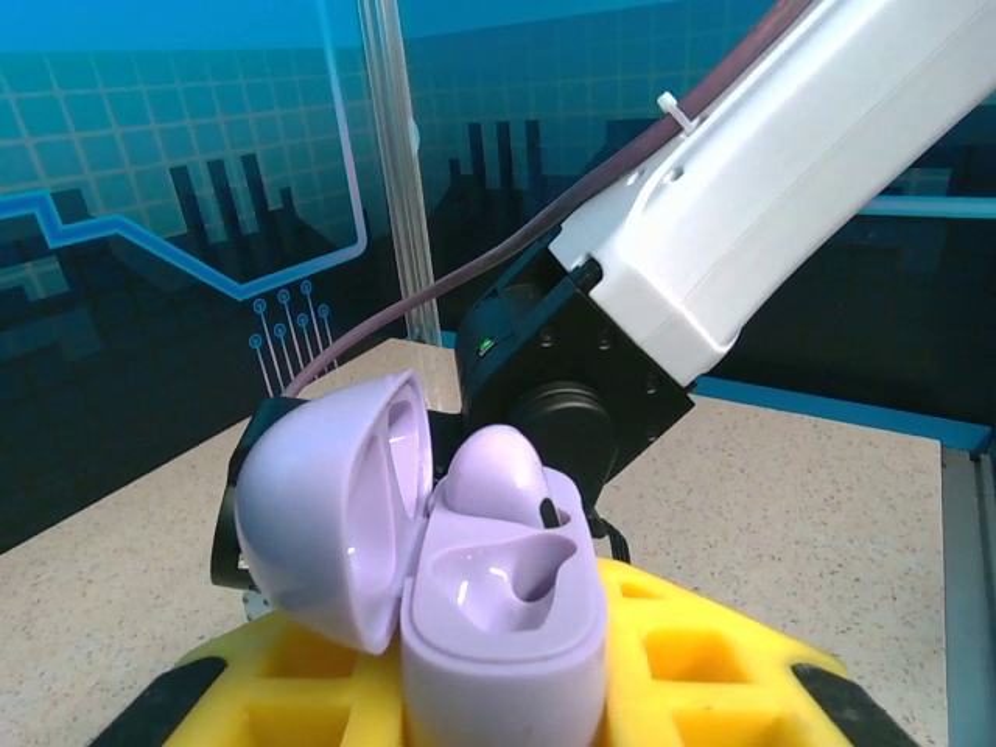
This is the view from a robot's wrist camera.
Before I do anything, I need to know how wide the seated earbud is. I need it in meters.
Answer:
0.012 meters.
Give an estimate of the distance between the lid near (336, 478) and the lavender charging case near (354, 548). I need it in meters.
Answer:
0.007 meters.
